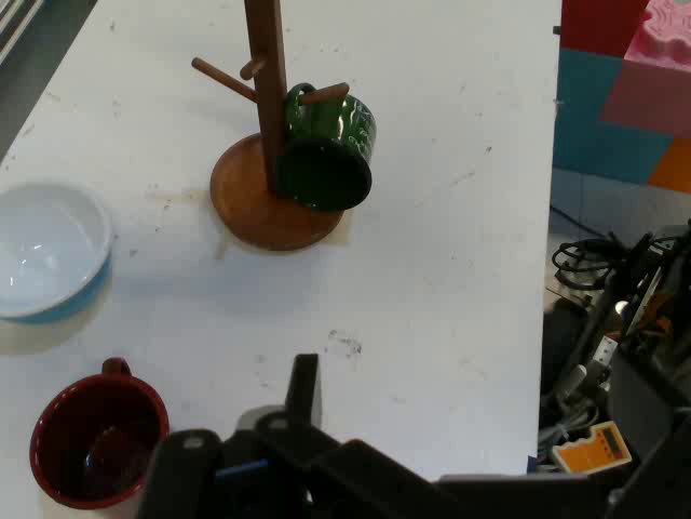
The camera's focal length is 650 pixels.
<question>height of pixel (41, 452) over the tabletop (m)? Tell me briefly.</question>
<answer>Pixel (41, 452) is 0.077 m above the tabletop.</answer>
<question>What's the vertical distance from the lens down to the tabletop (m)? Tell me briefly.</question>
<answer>The lens's height over the tabletop is 0.566 m.</answer>
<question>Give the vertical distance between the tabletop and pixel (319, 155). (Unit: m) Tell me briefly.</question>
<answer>Measured up from the tabletop, pixel (319, 155) is at 0.100 m.</answer>
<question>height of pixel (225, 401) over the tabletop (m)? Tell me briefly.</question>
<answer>Pixel (225, 401) is 0.000 m above the tabletop.</answer>
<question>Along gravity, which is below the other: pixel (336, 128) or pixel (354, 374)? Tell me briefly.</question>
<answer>The one that's lower is pixel (354, 374).</answer>
